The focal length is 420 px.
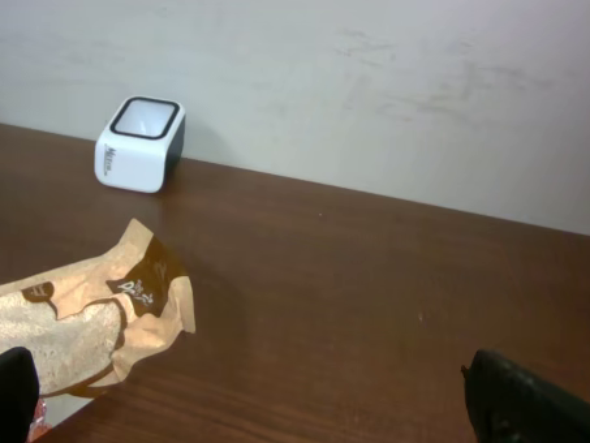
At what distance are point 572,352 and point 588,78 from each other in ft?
1.117

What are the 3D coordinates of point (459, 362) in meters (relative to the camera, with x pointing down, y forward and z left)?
(0.115, 0.361, -0.132)

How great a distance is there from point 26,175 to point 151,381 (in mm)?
369

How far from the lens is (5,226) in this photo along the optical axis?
40.5 centimetres

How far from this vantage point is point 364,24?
538 millimetres

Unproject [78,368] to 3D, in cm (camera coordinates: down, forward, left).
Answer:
(9.5, 25.9, 14.0)

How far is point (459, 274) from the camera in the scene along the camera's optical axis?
48.3 centimetres

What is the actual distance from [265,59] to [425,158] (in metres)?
0.259

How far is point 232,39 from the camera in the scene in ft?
1.832

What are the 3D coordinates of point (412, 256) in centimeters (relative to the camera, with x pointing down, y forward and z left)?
(3.9, 49.9, -13.1)

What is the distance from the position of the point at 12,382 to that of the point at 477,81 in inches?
23.44

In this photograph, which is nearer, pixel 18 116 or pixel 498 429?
pixel 498 429

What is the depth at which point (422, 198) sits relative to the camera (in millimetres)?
637

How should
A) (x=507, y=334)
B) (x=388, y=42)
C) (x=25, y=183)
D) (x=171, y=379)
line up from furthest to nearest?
(x=388, y=42)
(x=25, y=183)
(x=507, y=334)
(x=171, y=379)

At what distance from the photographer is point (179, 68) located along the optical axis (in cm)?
58.1

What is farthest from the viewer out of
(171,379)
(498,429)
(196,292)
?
(196,292)

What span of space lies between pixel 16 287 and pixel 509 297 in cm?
46.7

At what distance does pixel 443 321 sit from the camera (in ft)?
1.325

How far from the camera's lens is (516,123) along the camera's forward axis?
57.8 cm

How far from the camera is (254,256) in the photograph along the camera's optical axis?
0.441 m

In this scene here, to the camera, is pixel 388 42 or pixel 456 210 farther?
pixel 456 210

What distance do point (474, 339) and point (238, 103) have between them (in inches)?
16.32
